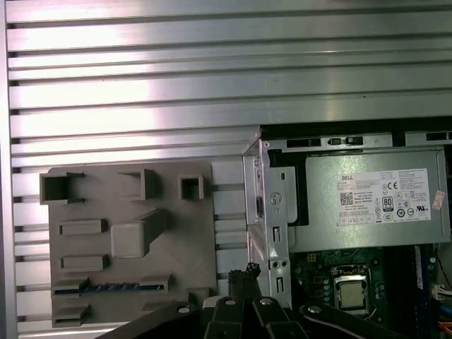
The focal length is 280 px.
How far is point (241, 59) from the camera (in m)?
0.387
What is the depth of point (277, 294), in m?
0.207
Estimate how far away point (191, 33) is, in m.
0.386
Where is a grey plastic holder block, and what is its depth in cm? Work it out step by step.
Pixel: (140, 183)
Edge pixels: (122, 187), (158, 182)
Apparent size = √((158 − 122)² + (187 − 182)²) = 36 px
Real size ≈ 4.8 cm
Depth = focal length × real size / apparent size = 280 × 4.8 / 36 = 37.3 cm
